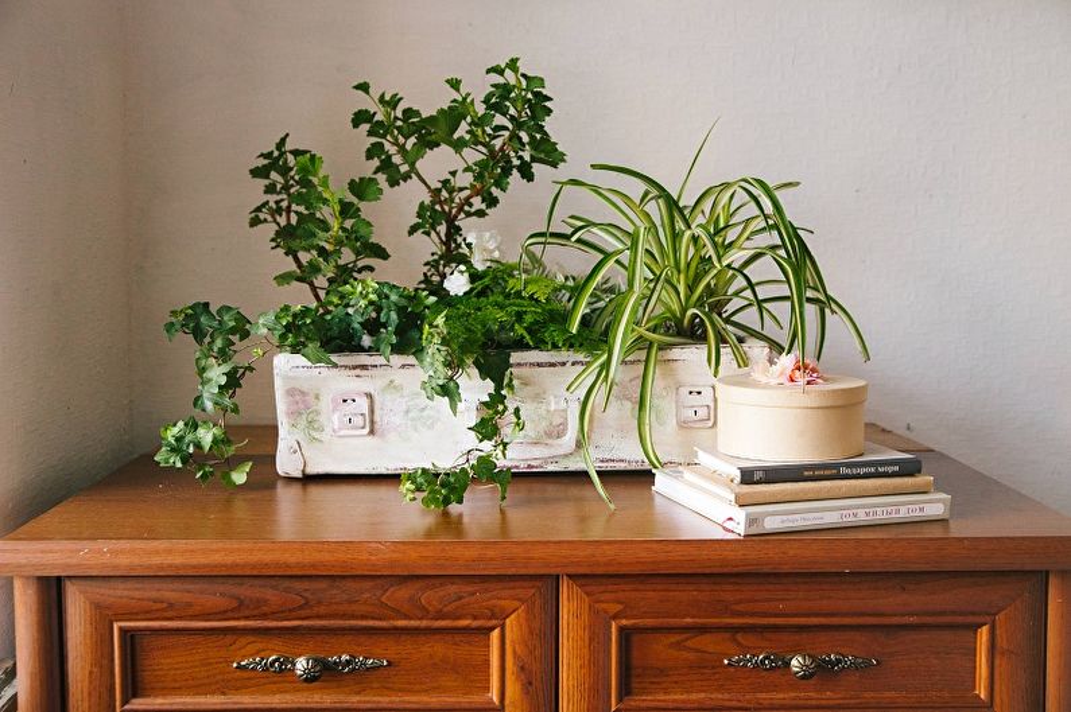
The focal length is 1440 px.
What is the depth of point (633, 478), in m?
1.701
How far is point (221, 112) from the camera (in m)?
2.003
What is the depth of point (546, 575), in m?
1.453
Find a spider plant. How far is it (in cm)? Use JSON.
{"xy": [689, 280], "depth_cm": 168.9}
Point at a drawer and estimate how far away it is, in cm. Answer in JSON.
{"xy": [310, 642], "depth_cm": 146.3}
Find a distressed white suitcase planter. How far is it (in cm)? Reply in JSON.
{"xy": [427, 431], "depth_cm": 168.8}
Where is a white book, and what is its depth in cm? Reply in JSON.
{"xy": [802, 509], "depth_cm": 147.7}
